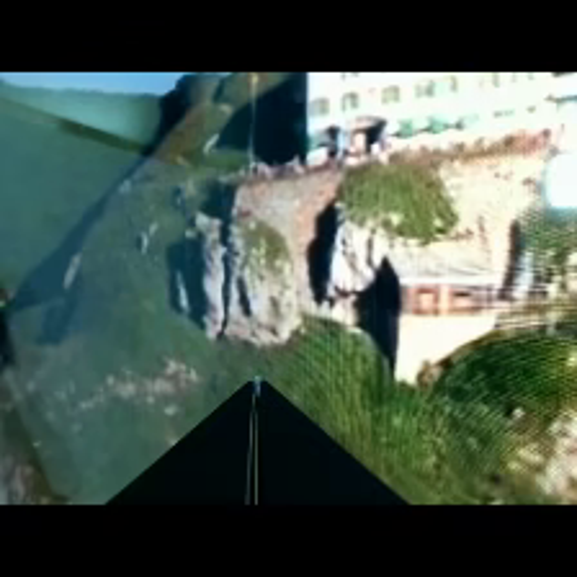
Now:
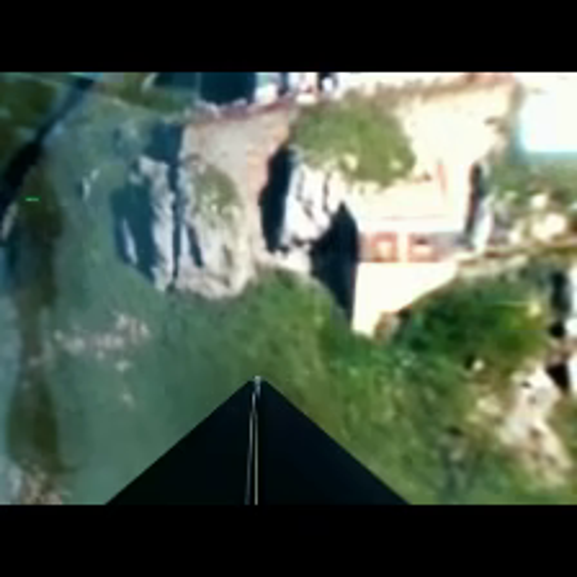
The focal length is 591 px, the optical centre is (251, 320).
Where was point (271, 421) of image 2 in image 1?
on the gripper
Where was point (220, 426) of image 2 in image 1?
on the gripper
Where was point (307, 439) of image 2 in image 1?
on the gripper
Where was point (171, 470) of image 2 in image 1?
on the gripper
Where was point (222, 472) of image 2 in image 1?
on the gripper
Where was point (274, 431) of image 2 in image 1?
on the gripper
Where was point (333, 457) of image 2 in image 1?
on the gripper
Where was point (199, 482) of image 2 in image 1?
on the gripper
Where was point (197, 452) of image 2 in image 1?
on the gripper
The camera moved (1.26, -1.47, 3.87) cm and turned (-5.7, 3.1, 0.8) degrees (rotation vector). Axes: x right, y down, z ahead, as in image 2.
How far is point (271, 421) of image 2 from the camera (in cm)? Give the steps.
Same point in image 1: it moves with the camera, so can't triangulate
Depth ≈ 13.9 cm
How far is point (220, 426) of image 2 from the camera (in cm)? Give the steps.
Same point in image 1: it moves with the camera, so can't triangulate
Depth ≈ 13.3 cm
